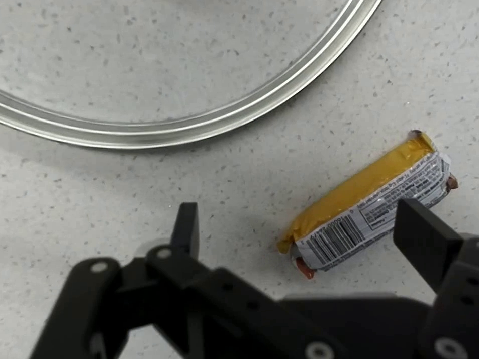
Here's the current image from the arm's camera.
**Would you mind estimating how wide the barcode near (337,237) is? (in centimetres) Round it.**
3

